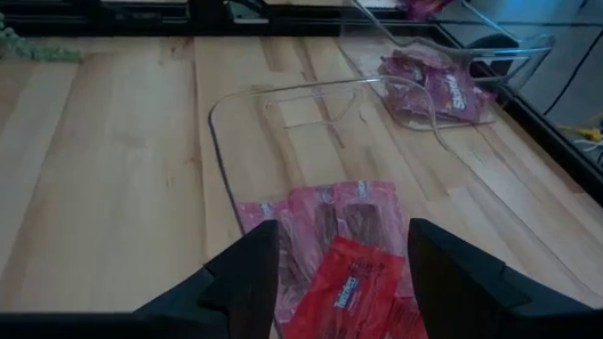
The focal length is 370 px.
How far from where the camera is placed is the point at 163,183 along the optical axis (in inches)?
12.98

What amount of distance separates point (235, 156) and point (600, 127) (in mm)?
2374

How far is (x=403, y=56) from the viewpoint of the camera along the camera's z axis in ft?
1.763

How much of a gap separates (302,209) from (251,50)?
0.296 meters

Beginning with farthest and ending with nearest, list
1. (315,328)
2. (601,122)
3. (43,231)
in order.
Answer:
(601,122)
(43,231)
(315,328)

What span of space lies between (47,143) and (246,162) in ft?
0.616

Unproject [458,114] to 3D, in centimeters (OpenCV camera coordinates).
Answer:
(19.3, -6.7, 45.7)

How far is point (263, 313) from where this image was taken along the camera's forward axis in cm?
8.4

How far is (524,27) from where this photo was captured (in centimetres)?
297.1

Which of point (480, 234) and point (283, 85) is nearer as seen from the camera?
point (480, 234)

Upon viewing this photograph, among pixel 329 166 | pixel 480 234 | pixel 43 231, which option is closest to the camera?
pixel 43 231

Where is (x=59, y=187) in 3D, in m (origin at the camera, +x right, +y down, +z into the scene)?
(-0.205, 0.015, 0.312)

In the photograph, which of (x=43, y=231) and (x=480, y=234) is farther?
(x=480, y=234)

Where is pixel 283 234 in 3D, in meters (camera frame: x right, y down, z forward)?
(-0.014, 0.052, 0.298)

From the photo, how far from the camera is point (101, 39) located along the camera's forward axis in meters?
0.497

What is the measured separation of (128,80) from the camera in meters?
0.436

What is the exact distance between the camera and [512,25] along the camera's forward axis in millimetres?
2996

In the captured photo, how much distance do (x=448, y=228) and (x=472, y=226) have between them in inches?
0.97

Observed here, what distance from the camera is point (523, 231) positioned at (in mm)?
338

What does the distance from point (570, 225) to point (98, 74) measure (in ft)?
1.732

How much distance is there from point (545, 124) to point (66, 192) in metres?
0.511

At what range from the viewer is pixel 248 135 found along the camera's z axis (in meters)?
0.389

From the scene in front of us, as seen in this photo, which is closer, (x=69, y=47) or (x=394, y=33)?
(x=69, y=47)
